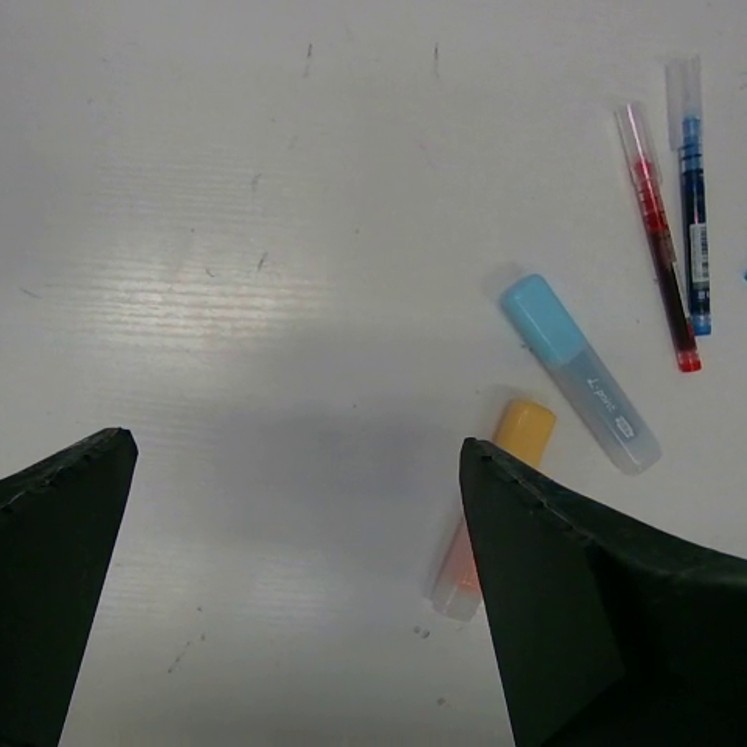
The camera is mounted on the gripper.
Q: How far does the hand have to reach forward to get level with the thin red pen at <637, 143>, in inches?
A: approximately 8.3in
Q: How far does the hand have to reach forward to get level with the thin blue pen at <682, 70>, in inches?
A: approximately 9.4in
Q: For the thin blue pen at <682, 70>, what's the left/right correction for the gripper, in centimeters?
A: 19.2cm to the right
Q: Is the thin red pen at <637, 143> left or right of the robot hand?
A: right
